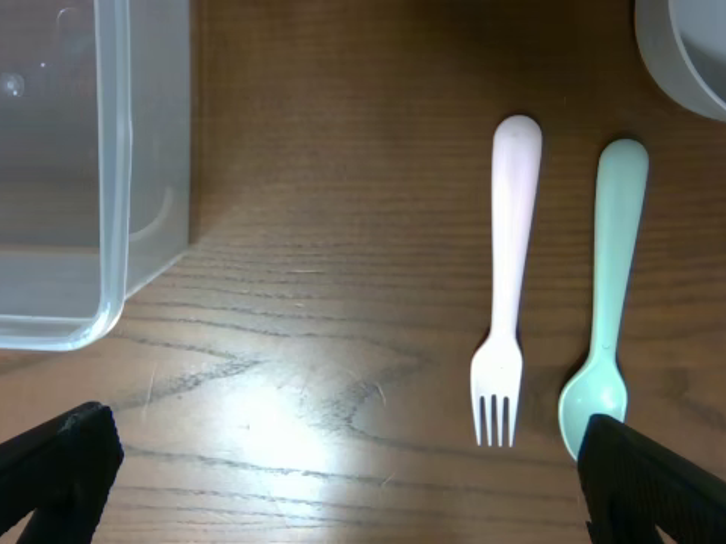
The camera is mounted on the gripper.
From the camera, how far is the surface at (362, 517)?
~27.3 centimetres
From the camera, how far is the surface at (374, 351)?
~25.3 centimetres
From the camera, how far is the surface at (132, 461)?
~26.6 centimetres
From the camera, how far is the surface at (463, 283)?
~24.6 centimetres
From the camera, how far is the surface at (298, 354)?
~25.3 centimetres
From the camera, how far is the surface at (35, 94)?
~22.6 centimetres
